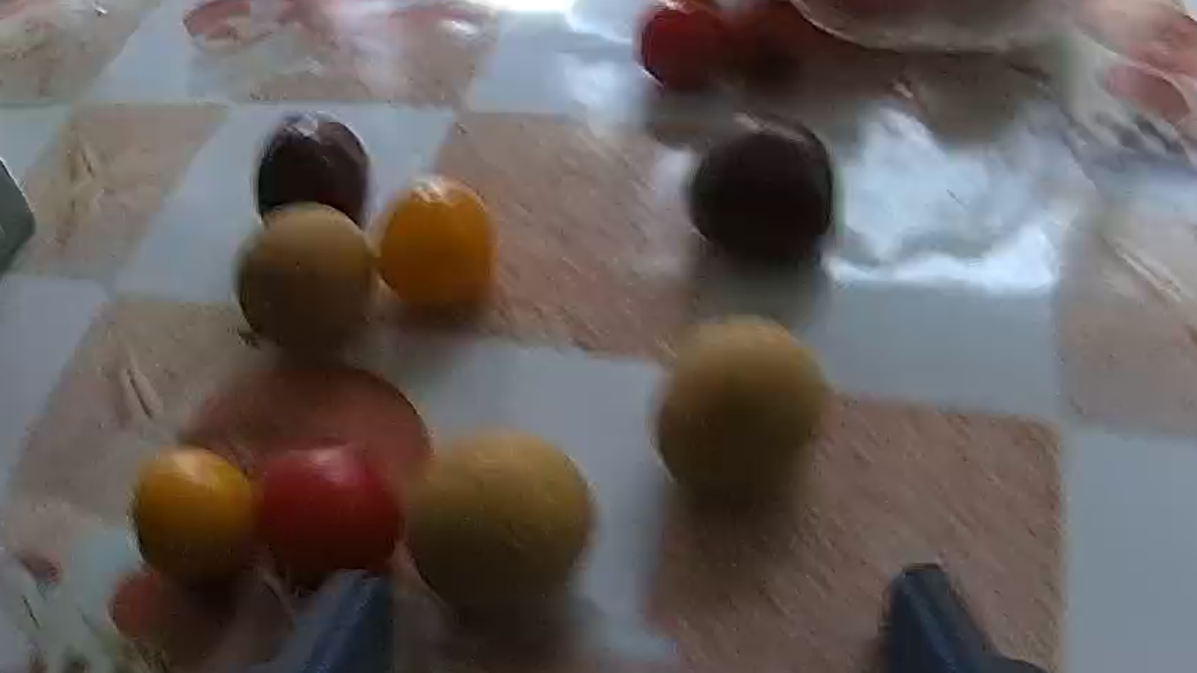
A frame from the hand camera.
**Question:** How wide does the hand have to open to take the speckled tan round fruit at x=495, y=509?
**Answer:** 2.4 cm

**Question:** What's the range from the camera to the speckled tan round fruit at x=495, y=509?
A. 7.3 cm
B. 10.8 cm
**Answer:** B. 10.8 cm

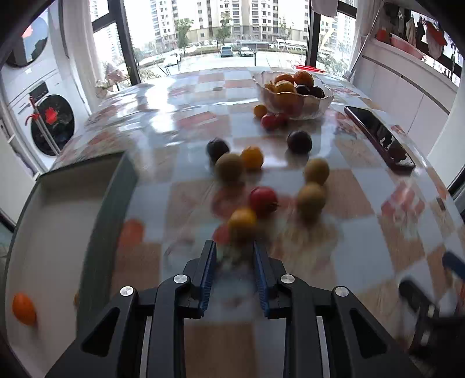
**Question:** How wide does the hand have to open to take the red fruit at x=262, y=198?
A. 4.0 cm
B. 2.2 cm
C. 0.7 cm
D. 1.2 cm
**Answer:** B. 2.2 cm

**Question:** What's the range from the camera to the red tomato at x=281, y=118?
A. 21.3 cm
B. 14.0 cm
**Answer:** A. 21.3 cm

